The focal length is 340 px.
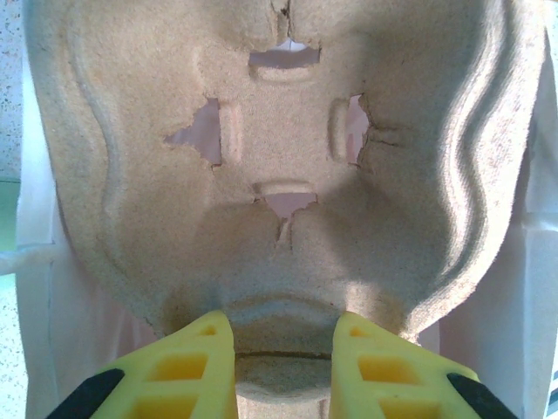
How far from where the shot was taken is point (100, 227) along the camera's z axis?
0.268 feet

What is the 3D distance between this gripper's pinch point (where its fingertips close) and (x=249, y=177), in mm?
47

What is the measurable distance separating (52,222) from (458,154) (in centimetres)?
9.3

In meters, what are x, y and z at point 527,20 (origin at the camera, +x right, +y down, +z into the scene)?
(0.046, -0.035, 0.063)

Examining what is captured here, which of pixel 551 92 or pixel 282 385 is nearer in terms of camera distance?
pixel 282 385

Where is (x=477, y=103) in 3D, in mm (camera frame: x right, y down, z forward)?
(40, -21, 68)

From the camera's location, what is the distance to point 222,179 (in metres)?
0.106

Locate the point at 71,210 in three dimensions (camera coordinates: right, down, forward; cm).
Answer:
(-4.8, 0.0, 7.8)

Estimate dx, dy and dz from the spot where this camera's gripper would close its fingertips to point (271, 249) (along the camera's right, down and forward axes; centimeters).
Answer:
(-0.3, -2.3, 0.5)

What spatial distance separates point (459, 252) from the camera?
78 mm

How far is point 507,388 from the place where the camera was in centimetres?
14.8

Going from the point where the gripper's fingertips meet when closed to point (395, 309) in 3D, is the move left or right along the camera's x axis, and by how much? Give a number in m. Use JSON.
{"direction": "right", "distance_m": 0.029}

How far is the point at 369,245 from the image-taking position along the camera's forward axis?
0.312 ft

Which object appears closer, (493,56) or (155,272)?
(493,56)

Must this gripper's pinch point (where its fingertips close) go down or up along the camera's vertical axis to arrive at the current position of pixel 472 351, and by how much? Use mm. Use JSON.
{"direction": "down", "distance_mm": 28}

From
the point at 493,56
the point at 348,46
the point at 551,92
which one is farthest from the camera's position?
the point at 551,92

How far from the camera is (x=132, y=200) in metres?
0.085

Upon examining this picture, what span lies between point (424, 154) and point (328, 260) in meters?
0.037

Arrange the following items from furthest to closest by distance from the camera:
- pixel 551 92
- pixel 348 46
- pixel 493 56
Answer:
pixel 551 92, pixel 348 46, pixel 493 56

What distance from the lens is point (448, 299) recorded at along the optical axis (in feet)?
0.266

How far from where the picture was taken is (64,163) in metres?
0.075

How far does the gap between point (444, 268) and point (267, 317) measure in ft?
0.145

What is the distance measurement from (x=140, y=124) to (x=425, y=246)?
0.076 metres

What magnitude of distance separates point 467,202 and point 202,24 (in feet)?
0.239

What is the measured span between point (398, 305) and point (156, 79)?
83mm

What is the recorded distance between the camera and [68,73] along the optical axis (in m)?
0.070
